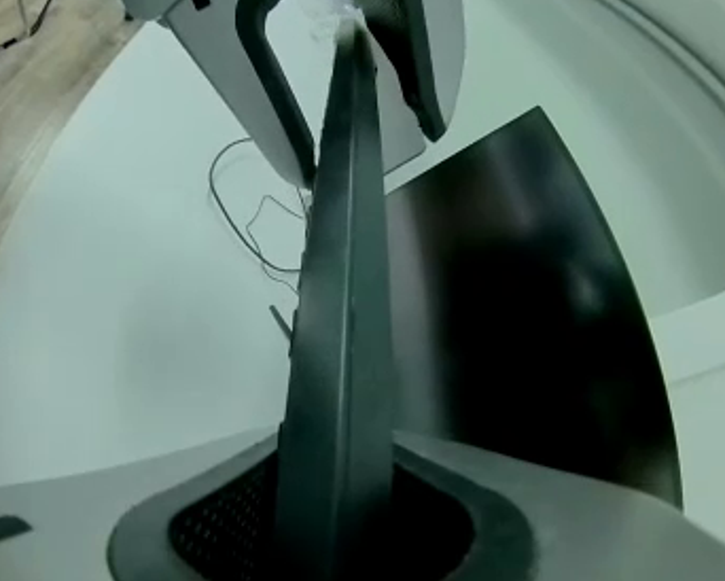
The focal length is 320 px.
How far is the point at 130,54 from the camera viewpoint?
0.339 meters

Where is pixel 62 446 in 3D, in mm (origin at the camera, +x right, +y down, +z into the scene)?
(-286, 162, 220)

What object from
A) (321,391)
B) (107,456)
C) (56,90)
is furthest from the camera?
(56,90)

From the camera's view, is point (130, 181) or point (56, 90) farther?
point (56, 90)

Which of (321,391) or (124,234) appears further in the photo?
(124,234)

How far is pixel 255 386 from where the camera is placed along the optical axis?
18.01 inches

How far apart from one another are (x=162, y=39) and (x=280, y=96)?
54.8 centimetres

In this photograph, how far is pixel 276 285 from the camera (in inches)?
22.03

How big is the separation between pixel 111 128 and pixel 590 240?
0.584 meters

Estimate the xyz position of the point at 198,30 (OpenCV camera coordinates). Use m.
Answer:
(-0.059, -0.096, 0.086)

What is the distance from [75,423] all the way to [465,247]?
1.544ft

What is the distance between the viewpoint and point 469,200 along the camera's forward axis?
0.387 meters

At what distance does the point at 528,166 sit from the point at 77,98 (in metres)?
1.265

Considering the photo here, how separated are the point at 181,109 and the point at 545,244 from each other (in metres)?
0.555

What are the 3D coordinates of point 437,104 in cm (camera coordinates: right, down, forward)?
(3.4, -7.8, 12.2)

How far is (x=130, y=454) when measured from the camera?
0.274m

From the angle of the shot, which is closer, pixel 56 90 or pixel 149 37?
pixel 149 37

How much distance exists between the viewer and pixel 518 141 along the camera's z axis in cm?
35.8

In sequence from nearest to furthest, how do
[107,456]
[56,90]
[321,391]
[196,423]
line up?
[321,391] < [107,456] < [196,423] < [56,90]

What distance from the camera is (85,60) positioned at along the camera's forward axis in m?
0.706

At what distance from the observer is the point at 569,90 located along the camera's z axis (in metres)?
0.667

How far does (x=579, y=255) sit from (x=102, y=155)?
560 mm

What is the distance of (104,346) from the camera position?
0.282 meters
